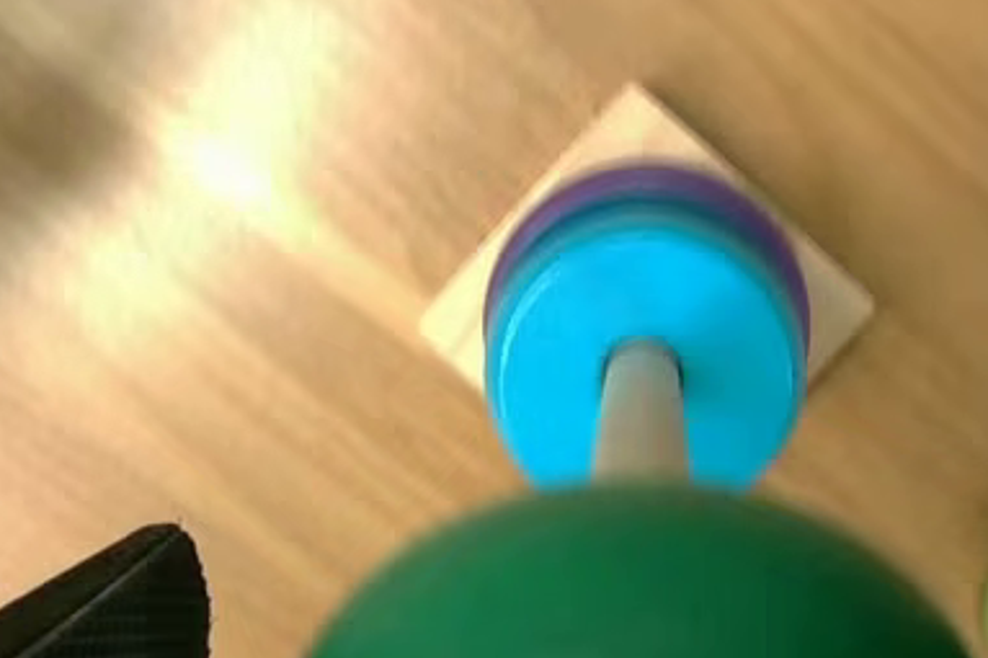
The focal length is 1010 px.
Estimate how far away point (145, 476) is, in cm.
27.8
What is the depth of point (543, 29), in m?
0.27
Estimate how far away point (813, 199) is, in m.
0.27
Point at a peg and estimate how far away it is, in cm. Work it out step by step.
Location: (638, 414)
Opposite edges: (602, 412), (682, 409)
Span in pixels = √((682 − 602)² + (412 − 409)²) = 80 px
Physical span ≈ 1.3 cm
Distance = focal length × physical span / span in pixels = 1010 × 1.3 / 80 = 16.4 cm
